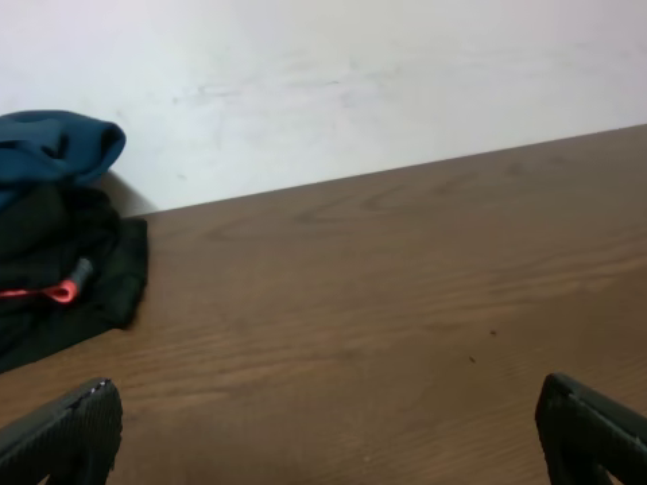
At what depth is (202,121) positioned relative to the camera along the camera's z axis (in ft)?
1.85

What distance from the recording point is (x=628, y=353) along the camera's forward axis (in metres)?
0.33

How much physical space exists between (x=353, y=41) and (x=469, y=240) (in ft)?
1.00

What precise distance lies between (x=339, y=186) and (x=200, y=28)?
0.894ft

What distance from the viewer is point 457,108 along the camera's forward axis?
2.210 feet

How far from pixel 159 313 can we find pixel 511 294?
326 millimetres

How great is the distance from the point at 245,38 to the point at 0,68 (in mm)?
272

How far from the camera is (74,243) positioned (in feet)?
1.24

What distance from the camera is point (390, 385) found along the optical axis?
31.7cm

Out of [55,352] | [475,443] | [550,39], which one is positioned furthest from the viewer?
[550,39]

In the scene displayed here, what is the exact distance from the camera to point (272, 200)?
612mm

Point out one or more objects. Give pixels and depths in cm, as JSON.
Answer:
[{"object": "white wall", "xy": [423, 81], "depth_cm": 63.7}]

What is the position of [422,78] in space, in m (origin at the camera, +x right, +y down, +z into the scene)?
(0.143, -0.237, 0.634)

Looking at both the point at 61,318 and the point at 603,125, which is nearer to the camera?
the point at 61,318

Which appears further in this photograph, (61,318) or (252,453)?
(61,318)

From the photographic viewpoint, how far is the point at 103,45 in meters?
0.49

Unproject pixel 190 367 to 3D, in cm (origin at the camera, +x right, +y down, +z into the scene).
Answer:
(-10.5, 9.8, 34.3)

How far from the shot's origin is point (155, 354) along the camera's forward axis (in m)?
0.36
